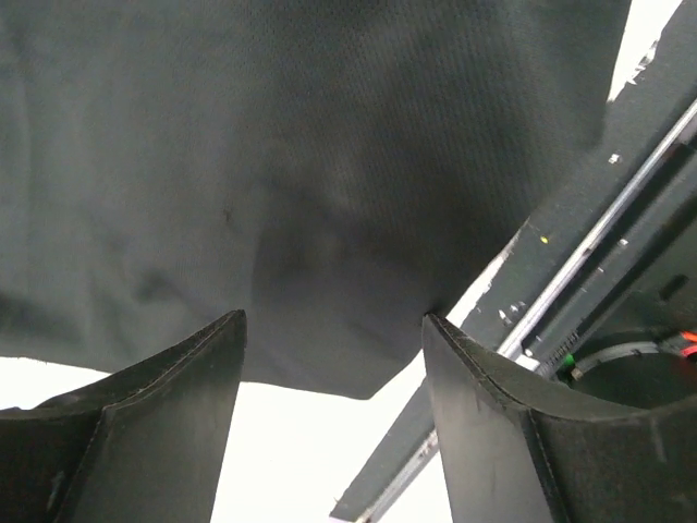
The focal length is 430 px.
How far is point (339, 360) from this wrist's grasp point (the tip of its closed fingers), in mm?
54

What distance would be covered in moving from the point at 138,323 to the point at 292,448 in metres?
0.142

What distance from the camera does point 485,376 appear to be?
0.289 feet

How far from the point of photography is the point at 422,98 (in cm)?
13.4

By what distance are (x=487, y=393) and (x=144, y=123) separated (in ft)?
0.513

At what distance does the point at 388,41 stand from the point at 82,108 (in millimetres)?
117

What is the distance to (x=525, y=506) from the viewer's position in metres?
0.067

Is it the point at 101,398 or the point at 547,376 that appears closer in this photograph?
the point at 101,398

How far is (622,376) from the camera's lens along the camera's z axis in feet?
0.614

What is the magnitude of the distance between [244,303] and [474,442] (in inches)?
4.74

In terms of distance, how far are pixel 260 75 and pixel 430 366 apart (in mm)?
114

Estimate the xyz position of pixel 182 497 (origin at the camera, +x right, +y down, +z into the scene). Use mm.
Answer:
(-38, 52, 94)

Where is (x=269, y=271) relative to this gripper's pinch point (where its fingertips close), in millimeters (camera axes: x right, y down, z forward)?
(-27, -17, 25)

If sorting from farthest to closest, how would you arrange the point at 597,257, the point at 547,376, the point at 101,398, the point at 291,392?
the point at 291,392, the point at 547,376, the point at 597,257, the point at 101,398

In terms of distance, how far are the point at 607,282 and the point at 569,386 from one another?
5.5cm

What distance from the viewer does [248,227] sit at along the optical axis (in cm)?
17.0

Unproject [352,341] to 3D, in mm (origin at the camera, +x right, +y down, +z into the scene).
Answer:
(0, 33, 187)

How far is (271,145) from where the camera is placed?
157 mm

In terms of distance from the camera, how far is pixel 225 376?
4.94 inches

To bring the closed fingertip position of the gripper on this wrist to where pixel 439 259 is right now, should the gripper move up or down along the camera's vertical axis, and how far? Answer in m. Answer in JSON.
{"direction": "up", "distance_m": 0.021}

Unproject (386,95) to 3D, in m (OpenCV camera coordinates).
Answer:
(0.011, -0.055, 0.136)

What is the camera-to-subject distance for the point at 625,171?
16.1 cm

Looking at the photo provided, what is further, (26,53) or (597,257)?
(597,257)

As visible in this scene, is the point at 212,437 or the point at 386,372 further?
the point at 386,372

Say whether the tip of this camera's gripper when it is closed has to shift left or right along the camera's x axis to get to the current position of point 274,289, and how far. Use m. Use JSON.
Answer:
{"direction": "left", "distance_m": 0.025}

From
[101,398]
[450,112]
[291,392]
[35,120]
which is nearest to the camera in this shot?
[101,398]

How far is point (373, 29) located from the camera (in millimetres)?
128
